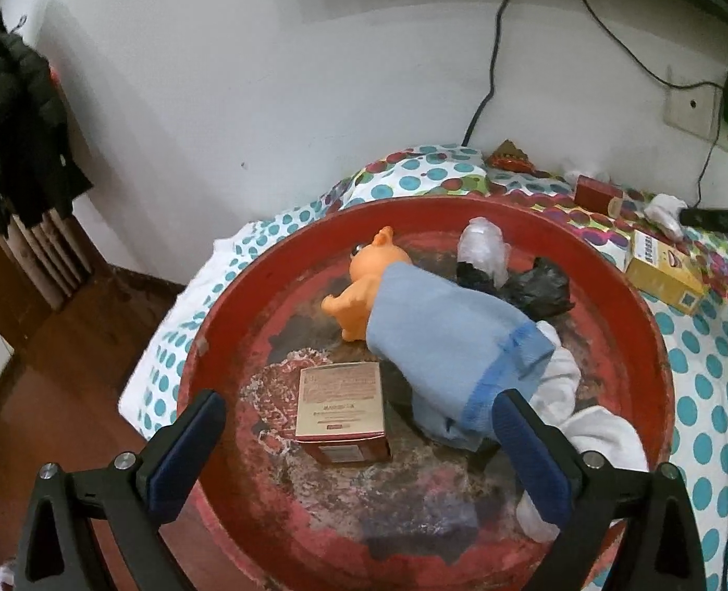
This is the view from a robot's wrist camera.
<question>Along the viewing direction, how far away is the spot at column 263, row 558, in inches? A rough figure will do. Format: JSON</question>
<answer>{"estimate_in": 4}</answer>
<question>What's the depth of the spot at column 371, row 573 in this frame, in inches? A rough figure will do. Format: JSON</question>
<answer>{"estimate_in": 5}</answer>
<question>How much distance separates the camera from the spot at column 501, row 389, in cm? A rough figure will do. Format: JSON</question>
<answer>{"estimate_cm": 12}</answer>
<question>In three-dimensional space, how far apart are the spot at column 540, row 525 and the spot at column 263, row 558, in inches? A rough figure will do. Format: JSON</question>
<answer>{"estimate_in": 5}</answer>
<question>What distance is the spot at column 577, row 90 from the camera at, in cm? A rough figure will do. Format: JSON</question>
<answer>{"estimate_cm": 28}</answer>
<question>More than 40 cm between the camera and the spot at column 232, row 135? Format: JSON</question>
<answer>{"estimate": true}</answer>
